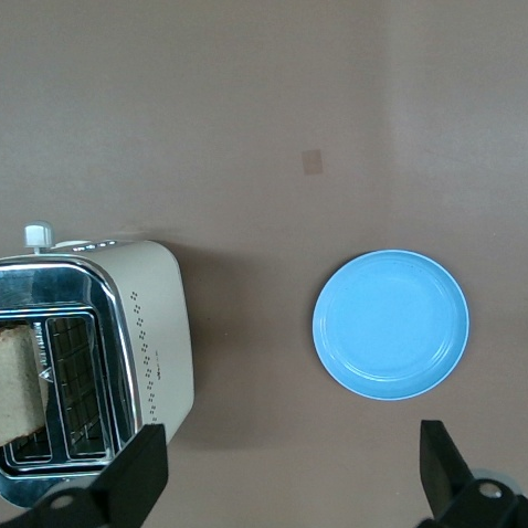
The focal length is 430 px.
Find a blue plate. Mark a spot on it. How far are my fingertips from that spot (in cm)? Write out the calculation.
Where the fingertips would meet: pixel (297, 431), depth ≈ 16.4 cm
Blue plate: pixel (390, 317), depth ≈ 55.7 cm
Ahead = object depth − fingertip depth = 55.7 − 16.4 = 39.3 cm
Right of the fingertips ≈ 9.7 cm
Down from the fingertips ≈ 0.0 cm
Distance = √(ahead² + right² + down²) = √(39.3² + 9.7² + 0.0²) = 40.5 cm
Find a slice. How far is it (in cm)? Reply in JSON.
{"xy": [4, 405], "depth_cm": 37.5}
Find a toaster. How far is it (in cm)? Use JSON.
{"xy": [101, 304], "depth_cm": 37.7}
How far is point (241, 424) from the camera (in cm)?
58.9
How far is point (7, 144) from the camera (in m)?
0.527
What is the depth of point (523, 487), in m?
0.603
